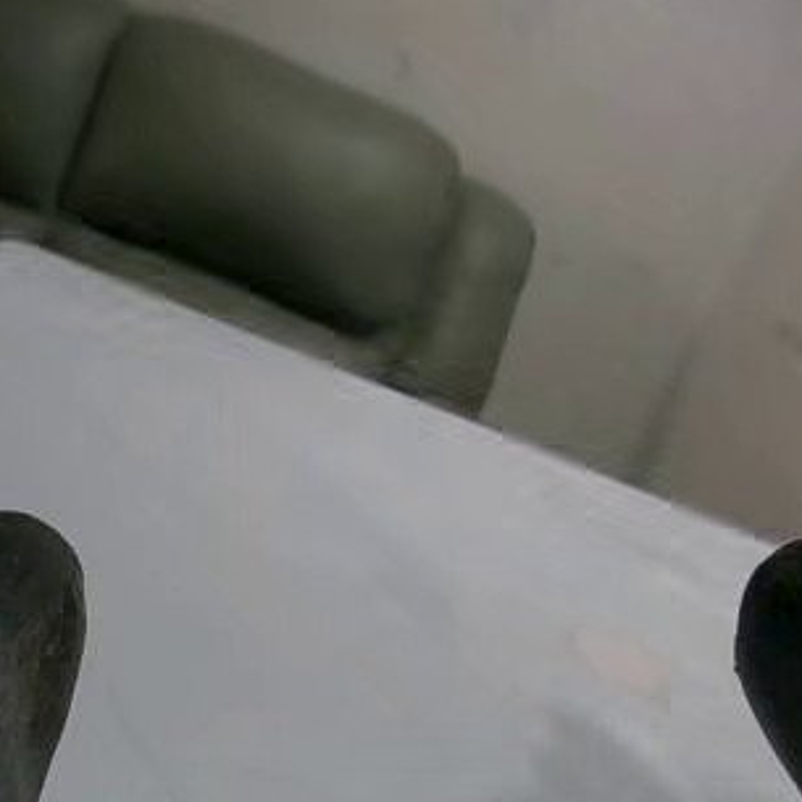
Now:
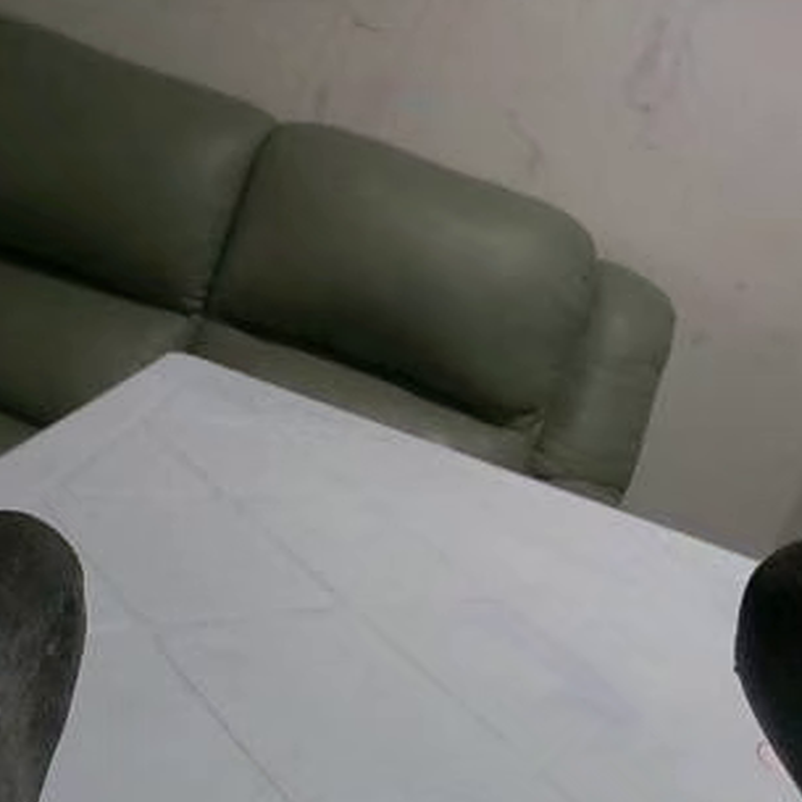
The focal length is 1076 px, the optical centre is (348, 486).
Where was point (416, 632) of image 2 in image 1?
[244, 531]
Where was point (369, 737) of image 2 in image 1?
[181, 632]
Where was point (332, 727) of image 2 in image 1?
[143, 621]
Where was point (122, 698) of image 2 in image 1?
out of view
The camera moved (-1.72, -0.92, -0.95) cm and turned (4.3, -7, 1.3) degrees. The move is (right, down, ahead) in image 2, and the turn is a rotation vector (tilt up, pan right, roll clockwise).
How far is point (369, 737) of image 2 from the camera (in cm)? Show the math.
Match in image 1: (181, 632)
Lens distortion: small
Without the rotation = (181, 632) rotated by (-4.3, 7, -1.3) degrees = (317, 715)
Disparity in x = 317 − 369 = -52 px
Pixels from centre = 317 − 348 = -31 px
Depth = (focal length × move right − pixels from centre × move ahead) ÷ disparity = (1076 × (-1.72) − (-31) × (-0.95)) ÷ (-52) = (-1850.72 − 29.45) ÷ (-52) = -1880.17 ÷ (-52) = 36.2 cm
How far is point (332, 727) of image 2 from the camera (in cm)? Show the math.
Match in image 1: (143, 621)
Lens distortion: small
Without the rotation = (143, 621) rotated by (-4.3, 7, -1.3) degrees = (279, 704)
Disparity in x = 279 − 332 = -53 px
Pixels from centre = 279 − 348 = -69 px
Depth = (focal length × move right − pixels from centre × move ahead) ÷ disparity = (1076 × (-1.72) − (-69) × (-0.95)) ÷ (-53) = (-1850.72 − 65.55) ÷ (-53) = -1916.27 ÷ (-53) = 36.2 cm
